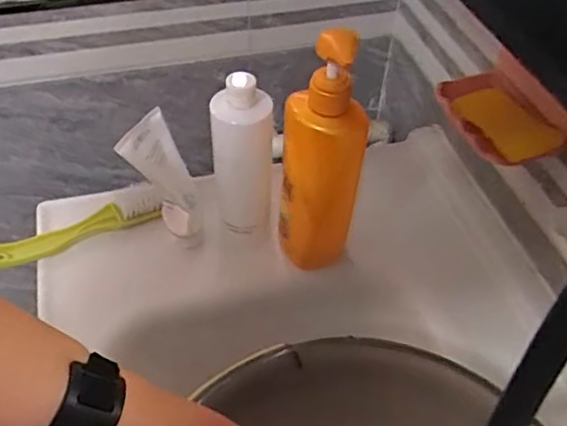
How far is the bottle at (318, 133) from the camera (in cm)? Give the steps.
Opposite edges: (331, 28), (320, 268)
Actual size ≈ 22.8 cm
Apparent size = √((331 - 320)² + (268 - 28)²) = 240 px
Focal length ≈ 580 px
Distance = focal length · actual size / apparent size = 580 · 22.8 / 240 = 55.1 cm
